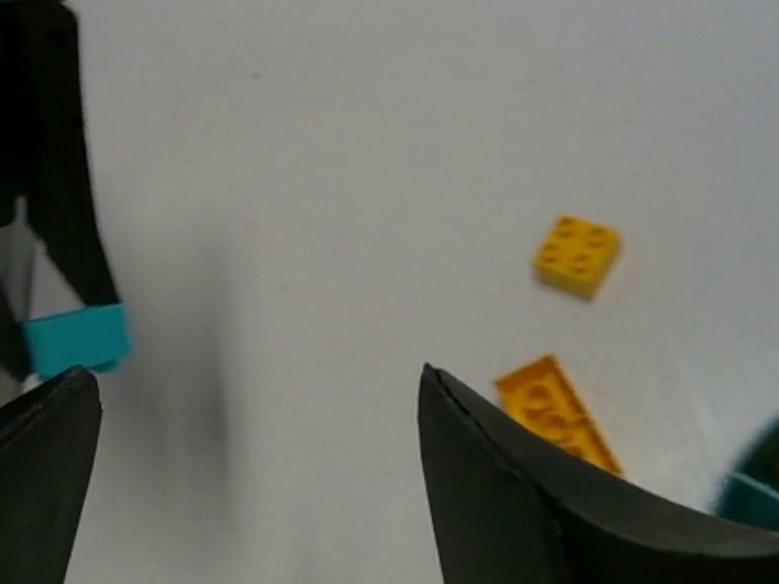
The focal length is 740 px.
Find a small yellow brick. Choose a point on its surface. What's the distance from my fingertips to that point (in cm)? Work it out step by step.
Where the fingertips would meet: pixel (258, 384), depth: about 14.9 cm
Small yellow brick: pixel (579, 252), depth: about 35.9 cm
Ahead = object depth - fingertip depth = 35.9 - 14.9 = 21.0 cm
Right of the fingertips: about 14.8 cm
Down from the fingertips: about -4.1 cm
Straight-line distance = sqrt(ahead^2 + right^2 + down^2) = sqrt(21.0^2 + 14.8^2 + (-4.1)^2) = 26.0 cm
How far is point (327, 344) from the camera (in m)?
0.425
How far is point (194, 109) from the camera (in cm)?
58.5
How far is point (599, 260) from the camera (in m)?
0.354
